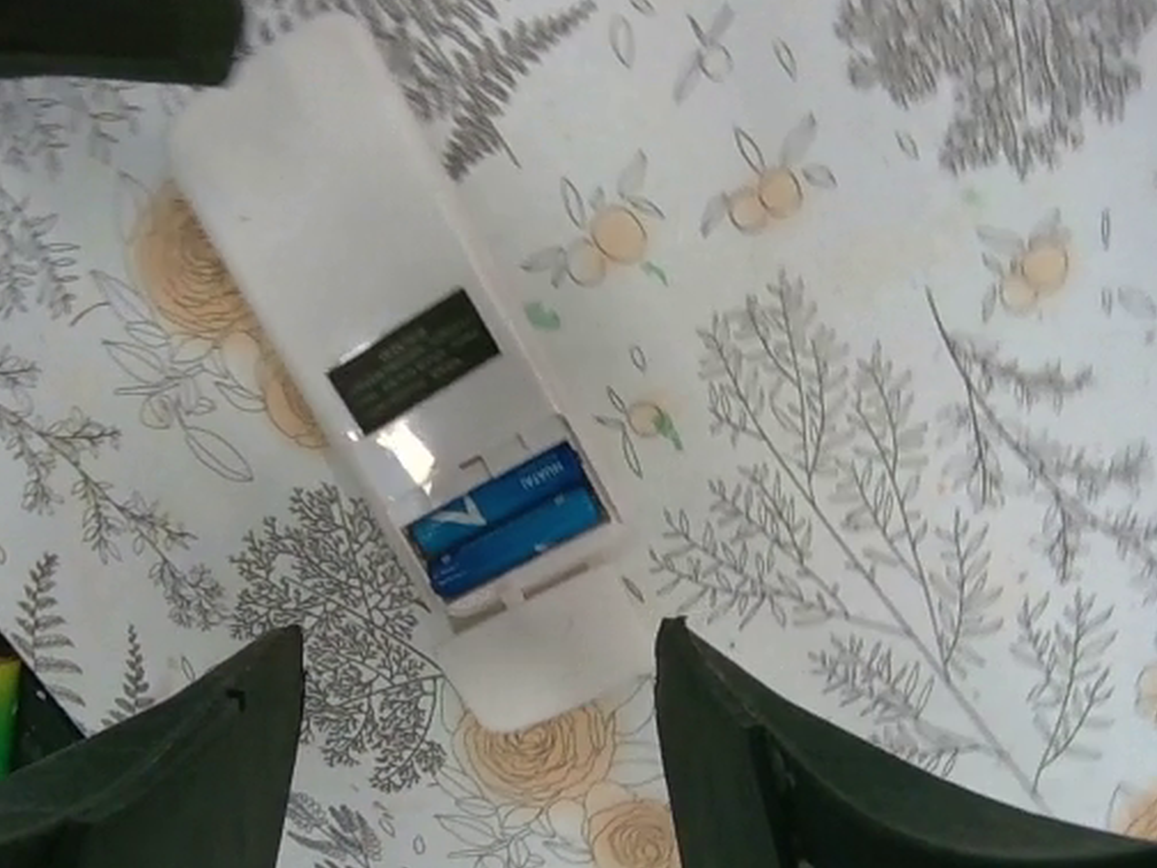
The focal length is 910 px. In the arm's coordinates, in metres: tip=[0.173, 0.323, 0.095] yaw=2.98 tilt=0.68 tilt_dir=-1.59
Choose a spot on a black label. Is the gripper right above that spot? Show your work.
Black label: at (444, 345)
Where the gripper would land: (515, 559)
Offset right in the picture: about -0.016 m
Offset up in the picture: about 0.050 m
Picture right, in the arm's axes = (cos(yaw), sin(yaw)) = (cos(2.98), sin(2.98)) = (-0.987, 0.161)
Picture up, in the arm's axes = (-sin(yaw), cos(yaw)) = (-0.161, -0.987)
Move = offset right * picture right + offset up * picture up = -0.016 * (-0.987, 0.161) + 0.050 * (-0.161, -0.987) = (0.008, -0.052) m
New position = tip + move = (0.173, 0.323) + (0.008, -0.052) = (0.181, 0.271) m
Distance to move = sqrt(0.008^2 + (-0.052)^2) = 0.053 m
Lined up (within 0.02 m)? 0.053 >= 0.02, so no
